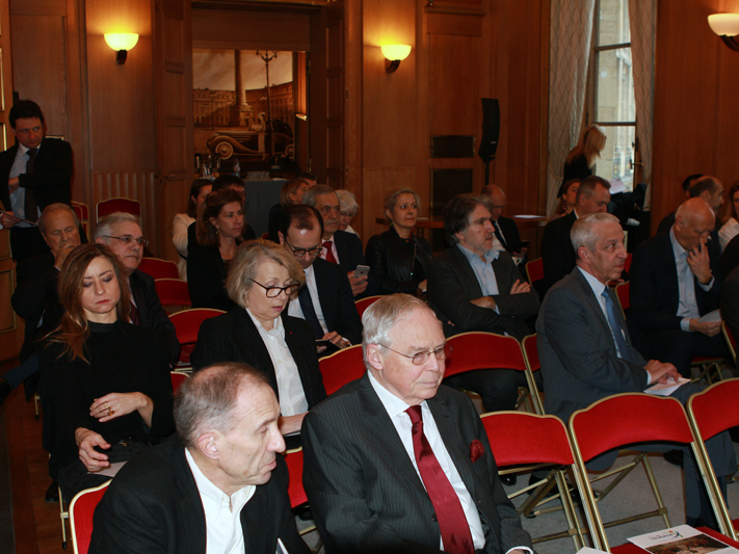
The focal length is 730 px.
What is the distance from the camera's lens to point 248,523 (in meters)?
1.90

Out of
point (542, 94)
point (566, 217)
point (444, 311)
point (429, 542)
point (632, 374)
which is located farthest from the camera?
point (542, 94)

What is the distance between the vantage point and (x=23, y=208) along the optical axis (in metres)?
5.41

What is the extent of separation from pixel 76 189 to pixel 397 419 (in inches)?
282

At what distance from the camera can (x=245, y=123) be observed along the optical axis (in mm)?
15461

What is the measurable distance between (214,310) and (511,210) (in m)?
6.82

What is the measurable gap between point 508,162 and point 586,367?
24.2ft

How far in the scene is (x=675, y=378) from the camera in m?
3.35

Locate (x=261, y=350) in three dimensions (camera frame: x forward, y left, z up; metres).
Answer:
(2.95, 0.44, -0.30)

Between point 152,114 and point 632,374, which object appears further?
point 152,114

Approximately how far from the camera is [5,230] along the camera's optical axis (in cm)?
593

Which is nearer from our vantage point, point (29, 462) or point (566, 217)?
point (29, 462)

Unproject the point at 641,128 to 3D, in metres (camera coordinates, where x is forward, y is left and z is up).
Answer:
(7.91, -2.99, 1.63)

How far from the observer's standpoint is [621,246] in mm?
3345

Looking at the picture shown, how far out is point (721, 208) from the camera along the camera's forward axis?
283 inches

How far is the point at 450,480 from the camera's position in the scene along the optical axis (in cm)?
219

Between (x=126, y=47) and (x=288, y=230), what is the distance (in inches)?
211

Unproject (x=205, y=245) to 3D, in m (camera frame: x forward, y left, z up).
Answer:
(4.58, 1.03, 0.20)

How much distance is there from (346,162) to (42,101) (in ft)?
11.8

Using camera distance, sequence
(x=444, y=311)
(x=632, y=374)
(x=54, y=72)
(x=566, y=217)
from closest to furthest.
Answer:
1. (x=632, y=374)
2. (x=444, y=311)
3. (x=566, y=217)
4. (x=54, y=72)

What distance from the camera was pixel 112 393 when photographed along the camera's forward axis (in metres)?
2.59

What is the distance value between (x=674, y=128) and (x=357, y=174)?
12.7 feet

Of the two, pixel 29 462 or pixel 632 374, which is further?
pixel 29 462
